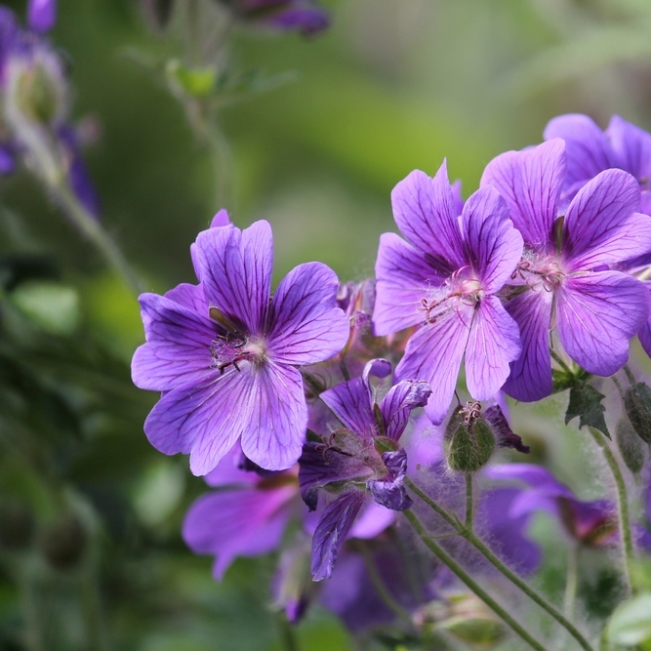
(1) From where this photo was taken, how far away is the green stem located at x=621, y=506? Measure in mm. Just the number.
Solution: 268
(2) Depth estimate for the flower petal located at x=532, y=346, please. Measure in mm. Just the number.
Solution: 254
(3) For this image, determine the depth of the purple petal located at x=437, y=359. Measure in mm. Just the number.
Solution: 260
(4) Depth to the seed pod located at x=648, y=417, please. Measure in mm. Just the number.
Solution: 259
